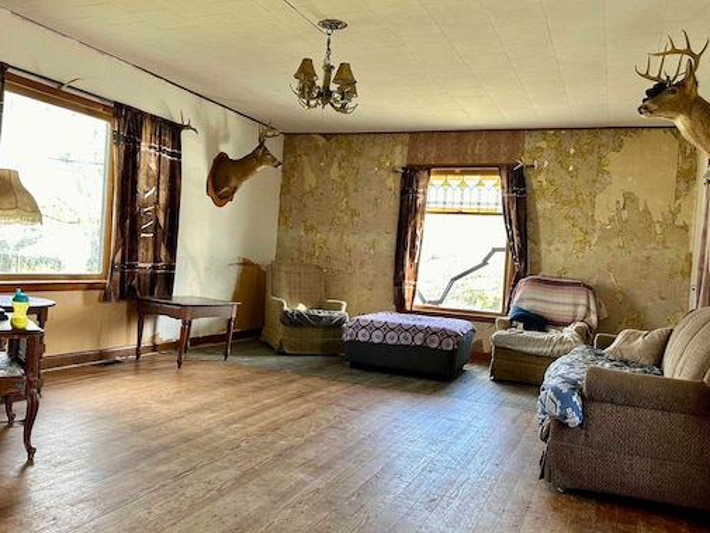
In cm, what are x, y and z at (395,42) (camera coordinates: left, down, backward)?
(-29, -160, -473)

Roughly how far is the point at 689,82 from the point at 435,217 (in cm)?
418

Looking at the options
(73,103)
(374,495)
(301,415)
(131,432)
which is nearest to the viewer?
(374,495)

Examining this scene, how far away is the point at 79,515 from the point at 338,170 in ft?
20.2

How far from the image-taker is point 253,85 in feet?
20.3

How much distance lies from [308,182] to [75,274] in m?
3.64

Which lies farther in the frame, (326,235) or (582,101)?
(326,235)

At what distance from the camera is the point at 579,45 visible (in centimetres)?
463

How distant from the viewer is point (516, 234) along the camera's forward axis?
24.0 ft

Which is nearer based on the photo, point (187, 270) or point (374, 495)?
point (374, 495)

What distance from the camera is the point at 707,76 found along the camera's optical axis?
514cm

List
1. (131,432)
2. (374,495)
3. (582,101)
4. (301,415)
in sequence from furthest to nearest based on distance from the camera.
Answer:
(582,101) → (301,415) → (131,432) → (374,495)

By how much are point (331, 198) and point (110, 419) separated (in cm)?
485

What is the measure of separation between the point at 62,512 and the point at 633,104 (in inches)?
224

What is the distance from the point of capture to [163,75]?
238 inches

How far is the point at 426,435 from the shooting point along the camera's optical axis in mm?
4172

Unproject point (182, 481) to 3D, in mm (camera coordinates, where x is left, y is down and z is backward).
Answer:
(799, 994, -3006)

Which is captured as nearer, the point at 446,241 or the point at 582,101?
the point at 582,101

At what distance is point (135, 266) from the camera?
5.89 metres

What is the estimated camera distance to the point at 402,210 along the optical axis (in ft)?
25.8

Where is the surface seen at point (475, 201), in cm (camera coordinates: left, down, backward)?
(-140, -75, -774)

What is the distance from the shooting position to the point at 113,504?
106 inches

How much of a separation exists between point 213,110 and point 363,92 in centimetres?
183
